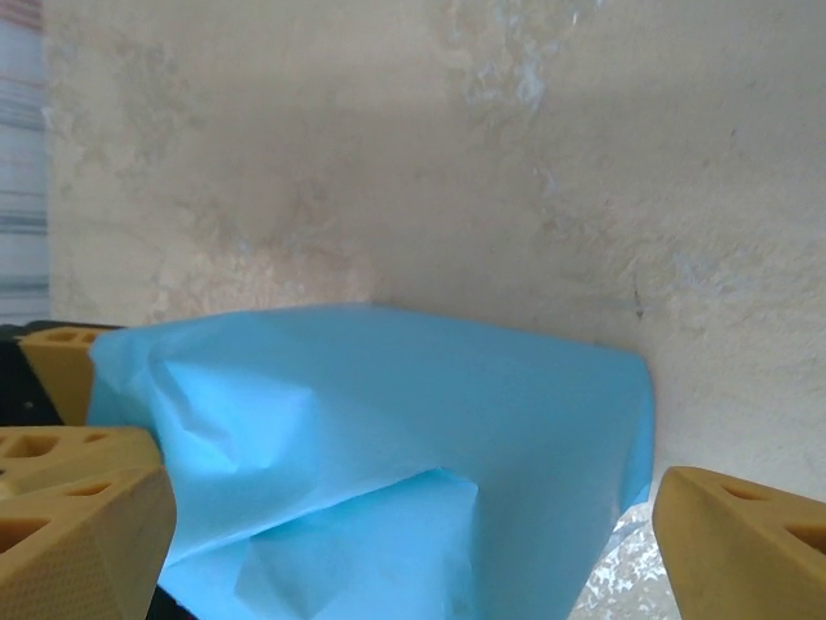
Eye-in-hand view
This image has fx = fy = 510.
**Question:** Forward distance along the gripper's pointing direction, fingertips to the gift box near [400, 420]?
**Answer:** The gift box near [400, 420] is 27 millimeters ahead.

